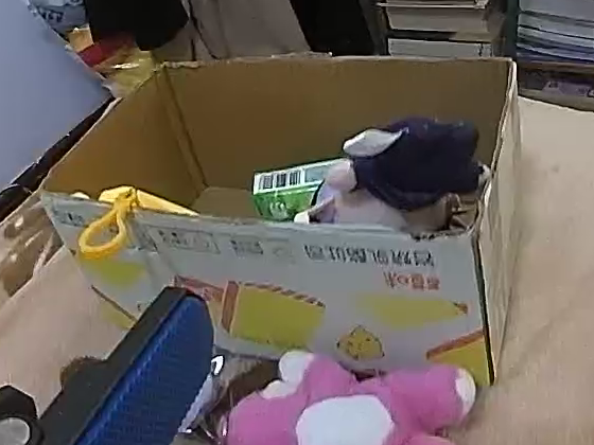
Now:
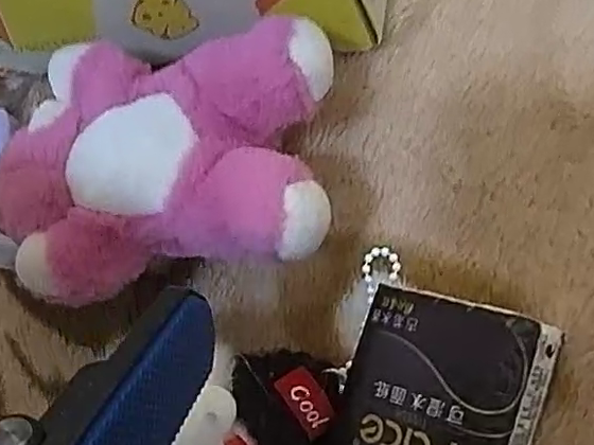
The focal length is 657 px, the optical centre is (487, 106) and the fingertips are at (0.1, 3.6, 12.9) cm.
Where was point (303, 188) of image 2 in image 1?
out of view
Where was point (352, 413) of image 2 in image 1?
out of view
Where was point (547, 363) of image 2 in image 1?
out of view
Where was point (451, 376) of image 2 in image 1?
out of view
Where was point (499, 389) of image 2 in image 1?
out of view
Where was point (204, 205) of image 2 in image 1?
out of view
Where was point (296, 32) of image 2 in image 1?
[459, 376]
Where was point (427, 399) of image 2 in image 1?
out of view
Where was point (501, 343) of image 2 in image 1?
out of view
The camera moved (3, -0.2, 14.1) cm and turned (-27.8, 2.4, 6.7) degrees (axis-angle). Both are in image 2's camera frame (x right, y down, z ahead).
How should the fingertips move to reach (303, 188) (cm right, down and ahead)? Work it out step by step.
Same point in image 1: out of view, so can't triangulate
Estimated depth ≈ 14.7 cm
Right of the camera = (x - centre x) * depth / focal length = (303 - 487) * 14.7 / 657 = -4.1 cm
Down from the camera = (y - centre y) * depth / focal length = (188 - 106) * 14.7 / 657 = 1.8 cm
Offset = (right, down, depth) - fingertips = (-4.1, 1.8, 14.7) - (0.1, 3.6, 12.9) = (-4.2, -1.8, 1.8) cm
Is that point where the fingertips would close? no
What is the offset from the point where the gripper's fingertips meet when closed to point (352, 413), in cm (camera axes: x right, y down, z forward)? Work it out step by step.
Same point in image 1: out of view, so can't triangulate
Estimated depth ≈ 14.3 cm
Right of the camera ≈ -3.2 cm
Down from the camera ≈ 7.4 cm
Offset = (right, down, depth) - fingertips = (-3.2, 7.4, 14.3) - (0.1, 3.6, 12.9) = (-3.3, 3.8, 1.4) cm
Is that point where the fingertips would close? no
